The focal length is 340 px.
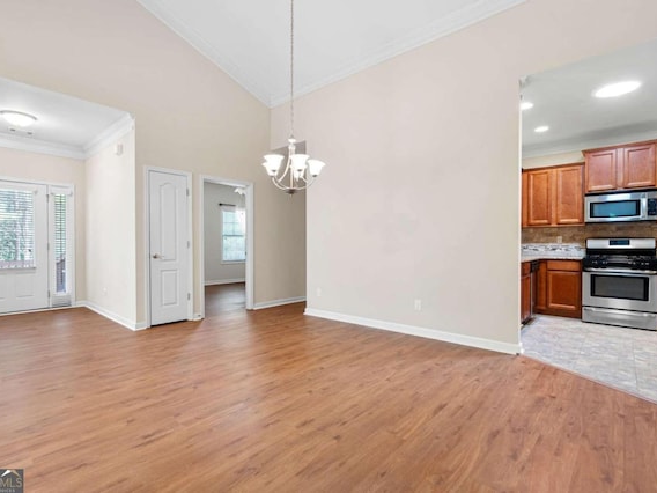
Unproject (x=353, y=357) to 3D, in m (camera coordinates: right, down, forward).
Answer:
(0.26, 1.17, 3.58)

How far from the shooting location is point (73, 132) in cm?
538

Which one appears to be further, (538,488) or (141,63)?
(141,63)

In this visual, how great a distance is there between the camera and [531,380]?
3.02 metres

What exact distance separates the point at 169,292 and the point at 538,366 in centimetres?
475

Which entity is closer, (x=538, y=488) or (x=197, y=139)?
(x=538, y=488)

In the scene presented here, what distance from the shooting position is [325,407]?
2488 millimetres

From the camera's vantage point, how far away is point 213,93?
543 centimetres

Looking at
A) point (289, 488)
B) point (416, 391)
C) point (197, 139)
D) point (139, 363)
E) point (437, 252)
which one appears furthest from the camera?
point (197, 139)

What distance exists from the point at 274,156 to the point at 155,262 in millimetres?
2690

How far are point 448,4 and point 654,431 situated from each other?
4214mm

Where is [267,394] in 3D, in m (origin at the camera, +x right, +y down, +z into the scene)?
(-0.49, 1.18, 2.70)

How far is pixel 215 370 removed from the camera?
3186 mm

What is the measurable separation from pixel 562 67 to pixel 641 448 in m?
3.23

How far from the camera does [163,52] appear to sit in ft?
15.7

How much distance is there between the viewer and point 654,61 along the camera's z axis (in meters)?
3.24

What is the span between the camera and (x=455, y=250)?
13.2 feet

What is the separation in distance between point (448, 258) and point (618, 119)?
3.29 metres

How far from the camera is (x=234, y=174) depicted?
575 cm

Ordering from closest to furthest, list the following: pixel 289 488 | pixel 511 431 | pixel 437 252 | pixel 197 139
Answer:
1. pixel 289 488
2. pixel 511 431
3. pixel 437 252
4. pixel 197 139

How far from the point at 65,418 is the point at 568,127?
22.0ft

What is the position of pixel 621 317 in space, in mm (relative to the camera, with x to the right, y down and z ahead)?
(4160, 1012, 4895)

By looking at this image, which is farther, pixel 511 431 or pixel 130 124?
pixel 130 124
